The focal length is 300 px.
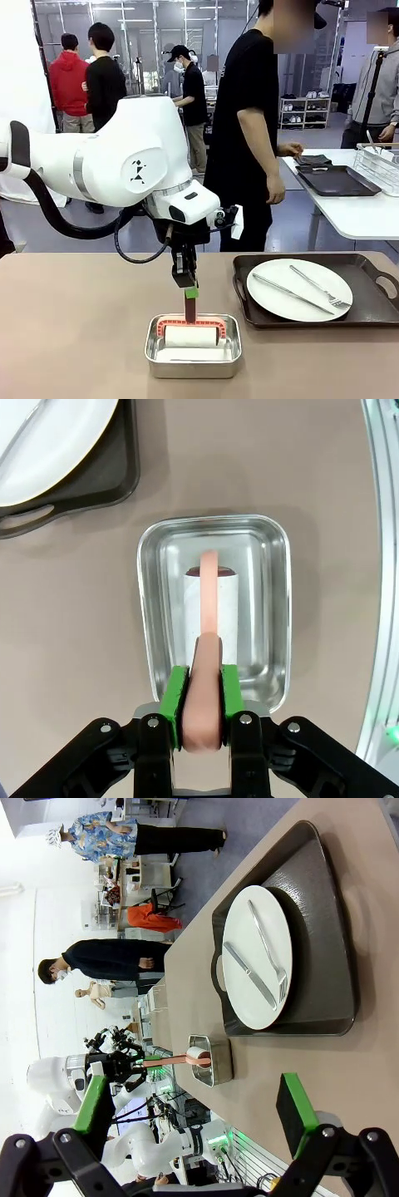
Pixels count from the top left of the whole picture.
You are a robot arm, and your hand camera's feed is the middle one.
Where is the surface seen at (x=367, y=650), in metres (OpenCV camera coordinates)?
(0.195, 0.060, 0.309)

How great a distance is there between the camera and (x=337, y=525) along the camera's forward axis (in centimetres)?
28.4

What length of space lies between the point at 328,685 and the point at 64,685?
1.043 feet

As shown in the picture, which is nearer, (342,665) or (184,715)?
(184,715)

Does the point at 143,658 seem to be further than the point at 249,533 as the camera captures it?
Yes

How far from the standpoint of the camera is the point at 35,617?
0.320 metres

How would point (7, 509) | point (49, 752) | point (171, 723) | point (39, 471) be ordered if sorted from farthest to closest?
point (49, 752) > point (7, 509) > point (39, 471) > point (171, 723)

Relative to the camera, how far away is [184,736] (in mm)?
111

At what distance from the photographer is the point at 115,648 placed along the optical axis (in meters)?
0.322

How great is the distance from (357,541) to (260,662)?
16.7cm

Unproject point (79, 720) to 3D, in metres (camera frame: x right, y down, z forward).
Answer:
(-0.154, 0.156, 0.346)

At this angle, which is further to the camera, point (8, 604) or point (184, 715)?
point (8, 604)

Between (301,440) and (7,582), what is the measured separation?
0.368 meters

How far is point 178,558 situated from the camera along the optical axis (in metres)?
0.296

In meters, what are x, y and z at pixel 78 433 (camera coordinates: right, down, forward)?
(-0.121, -0.166, 0.255)

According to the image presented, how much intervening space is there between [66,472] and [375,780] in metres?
0.322

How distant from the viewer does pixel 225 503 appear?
0.286 m

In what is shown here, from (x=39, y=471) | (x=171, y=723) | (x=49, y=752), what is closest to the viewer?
(x=171, y=723)

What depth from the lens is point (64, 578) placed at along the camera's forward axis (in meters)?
0.309

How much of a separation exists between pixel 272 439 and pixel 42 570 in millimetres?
284

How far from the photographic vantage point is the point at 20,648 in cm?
33.0

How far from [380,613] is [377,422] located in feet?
1.080

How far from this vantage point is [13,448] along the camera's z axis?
26.5cm
